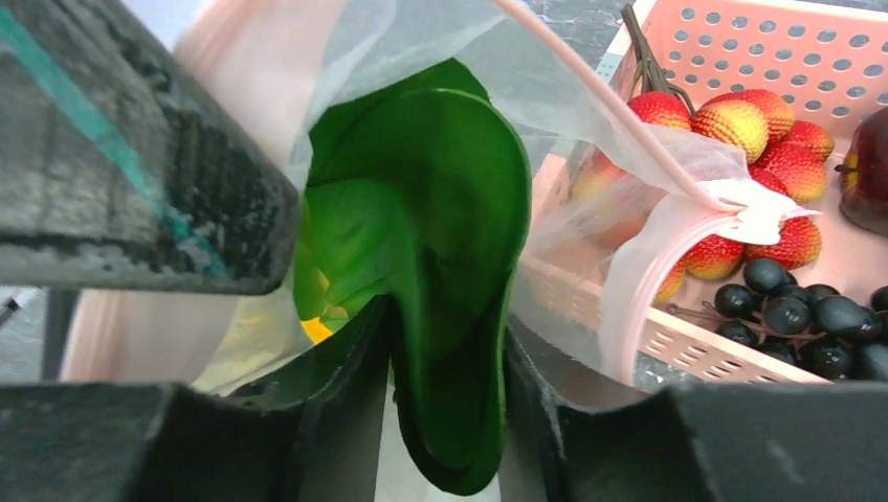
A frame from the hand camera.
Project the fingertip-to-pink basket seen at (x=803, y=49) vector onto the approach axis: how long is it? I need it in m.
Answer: 0.178
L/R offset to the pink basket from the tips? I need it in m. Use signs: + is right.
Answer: +0.214
